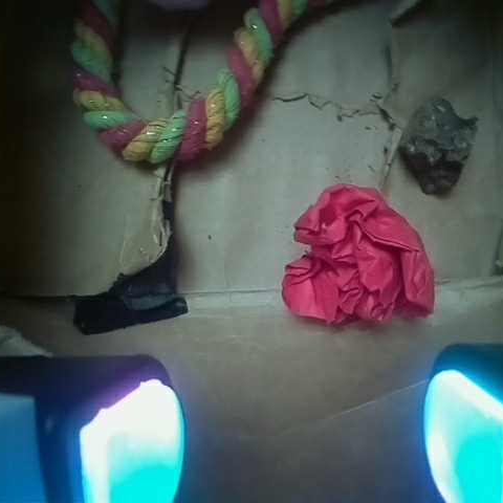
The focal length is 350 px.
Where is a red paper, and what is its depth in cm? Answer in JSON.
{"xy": [365, 269], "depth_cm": 12.7}
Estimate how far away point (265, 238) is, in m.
0.168
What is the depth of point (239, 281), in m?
0.167
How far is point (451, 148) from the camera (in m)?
0.142
